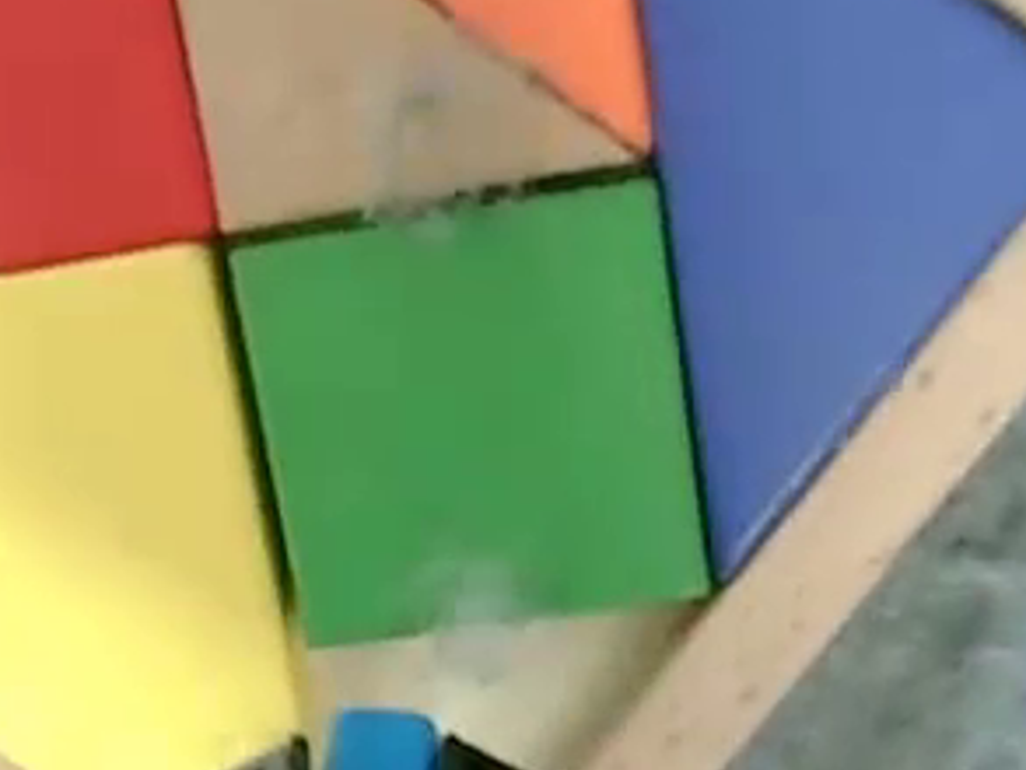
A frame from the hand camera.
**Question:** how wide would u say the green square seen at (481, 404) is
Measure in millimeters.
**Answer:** ~36 mm

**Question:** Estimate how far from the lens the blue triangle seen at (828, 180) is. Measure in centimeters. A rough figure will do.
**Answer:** ~13 cm

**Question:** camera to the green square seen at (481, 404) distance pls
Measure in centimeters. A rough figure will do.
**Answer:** ~13 cm

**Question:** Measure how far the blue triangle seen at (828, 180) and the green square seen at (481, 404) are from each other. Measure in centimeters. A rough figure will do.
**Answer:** ~3 cm

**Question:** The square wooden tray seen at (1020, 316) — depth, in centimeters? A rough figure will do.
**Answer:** ~13 cm

